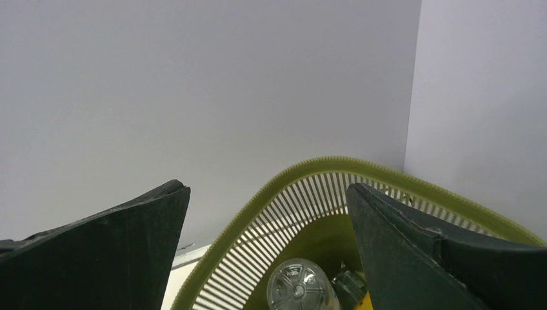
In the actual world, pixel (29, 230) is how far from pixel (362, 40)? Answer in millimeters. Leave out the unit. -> 600
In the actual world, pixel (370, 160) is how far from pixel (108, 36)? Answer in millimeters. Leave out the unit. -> 455
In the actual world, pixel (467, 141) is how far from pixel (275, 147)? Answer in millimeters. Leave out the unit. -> 269
